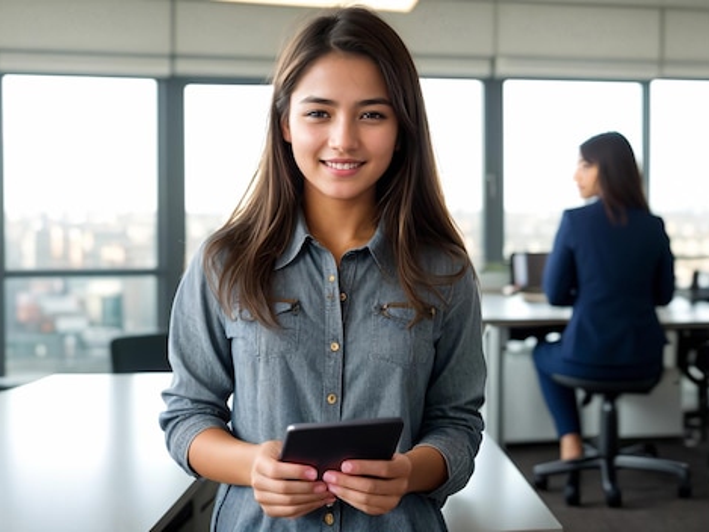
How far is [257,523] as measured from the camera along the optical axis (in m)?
1.14

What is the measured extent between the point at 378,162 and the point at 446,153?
4.92 meters

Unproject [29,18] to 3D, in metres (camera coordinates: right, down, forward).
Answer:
(-2.32, -1.76, 5.34)

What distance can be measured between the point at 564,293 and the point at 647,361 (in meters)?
0.45

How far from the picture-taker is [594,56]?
587cm

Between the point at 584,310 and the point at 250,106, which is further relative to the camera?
the point at 250,106

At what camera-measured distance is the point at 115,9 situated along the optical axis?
5.44 meters

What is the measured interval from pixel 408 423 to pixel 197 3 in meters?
5.03

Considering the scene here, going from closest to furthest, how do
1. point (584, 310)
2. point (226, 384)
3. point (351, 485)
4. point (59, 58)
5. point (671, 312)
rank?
point (351, 485), point (226, 384), point (584, 310), point (671, 312), point (59, 58)

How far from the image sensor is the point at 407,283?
45.4 inches

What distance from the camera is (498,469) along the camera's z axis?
176 centimetres

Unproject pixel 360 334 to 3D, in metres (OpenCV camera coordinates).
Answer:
(0.01, 0.10, 1.15)

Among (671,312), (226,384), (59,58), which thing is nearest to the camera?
(226,384)

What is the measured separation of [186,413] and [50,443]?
857 mm

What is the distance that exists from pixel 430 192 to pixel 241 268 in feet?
1.08

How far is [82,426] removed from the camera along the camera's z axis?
200 centimetres

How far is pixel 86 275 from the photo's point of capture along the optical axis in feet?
18.5

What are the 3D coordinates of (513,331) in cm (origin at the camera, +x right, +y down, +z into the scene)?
(83, 34, 394)

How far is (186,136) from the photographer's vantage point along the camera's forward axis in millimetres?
5691

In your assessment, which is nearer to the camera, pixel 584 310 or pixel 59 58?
pixel 584 310

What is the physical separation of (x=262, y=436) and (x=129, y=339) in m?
2.15

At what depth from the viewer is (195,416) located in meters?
1.14

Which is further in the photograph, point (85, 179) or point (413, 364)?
point (85, 179)
